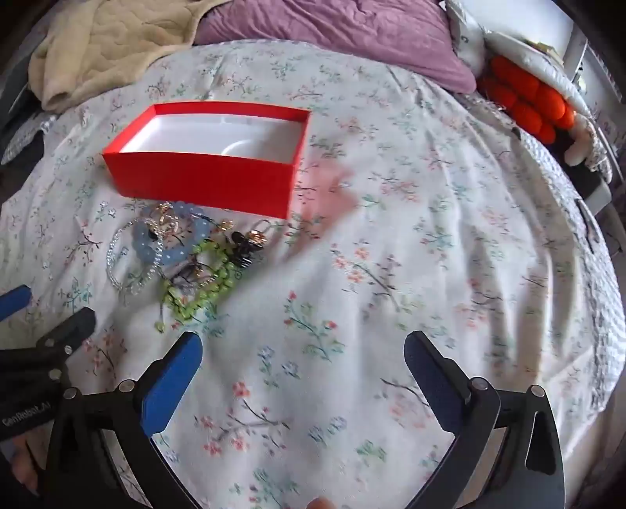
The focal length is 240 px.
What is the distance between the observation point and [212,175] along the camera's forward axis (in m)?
0.160

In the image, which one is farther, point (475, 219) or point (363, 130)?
point (363, 130)

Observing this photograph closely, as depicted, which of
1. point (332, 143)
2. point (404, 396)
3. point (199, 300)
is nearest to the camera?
point (404, 396)

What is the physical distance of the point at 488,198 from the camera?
0.806 ft

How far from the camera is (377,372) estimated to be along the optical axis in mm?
142

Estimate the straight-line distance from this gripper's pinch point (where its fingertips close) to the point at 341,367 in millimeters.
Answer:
38

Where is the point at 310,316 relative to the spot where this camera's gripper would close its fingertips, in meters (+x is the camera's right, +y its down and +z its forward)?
(0.002, -0.002, 0.029)

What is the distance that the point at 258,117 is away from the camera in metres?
0.198

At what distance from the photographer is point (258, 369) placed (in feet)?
0.456

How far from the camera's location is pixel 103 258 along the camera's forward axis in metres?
0.153

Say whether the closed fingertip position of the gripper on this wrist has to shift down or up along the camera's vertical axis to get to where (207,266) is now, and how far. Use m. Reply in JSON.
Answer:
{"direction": "up", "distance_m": 0.036}

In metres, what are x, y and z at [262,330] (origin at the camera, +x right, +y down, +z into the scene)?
(-0.029, 0.043, 0.153)

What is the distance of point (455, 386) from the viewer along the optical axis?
6.2cm

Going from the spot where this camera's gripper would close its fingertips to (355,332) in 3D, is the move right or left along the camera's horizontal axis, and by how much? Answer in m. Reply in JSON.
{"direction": "right", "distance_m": 0.031}

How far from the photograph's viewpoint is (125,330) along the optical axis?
5.23 inches

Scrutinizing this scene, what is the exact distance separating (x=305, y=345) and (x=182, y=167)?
0.510 feet

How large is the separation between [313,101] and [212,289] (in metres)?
0.293

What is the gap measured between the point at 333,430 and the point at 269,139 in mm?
225

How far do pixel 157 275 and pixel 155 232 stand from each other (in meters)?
0.037

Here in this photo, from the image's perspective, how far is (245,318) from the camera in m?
0.155

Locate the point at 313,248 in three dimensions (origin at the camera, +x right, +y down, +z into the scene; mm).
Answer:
(5, -12, 177)

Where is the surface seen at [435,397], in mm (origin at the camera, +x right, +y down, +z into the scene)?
(49, 50, 72)

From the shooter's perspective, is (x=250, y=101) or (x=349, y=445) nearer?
(x=349, y=445)

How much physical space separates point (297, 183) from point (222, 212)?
7.8cm

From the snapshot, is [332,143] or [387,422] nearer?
[387,422]

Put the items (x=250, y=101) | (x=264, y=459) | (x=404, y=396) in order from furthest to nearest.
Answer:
(x=250, y=101) → (x=404, y=396) → (x=264, y=459)

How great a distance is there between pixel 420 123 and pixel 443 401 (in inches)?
14.76
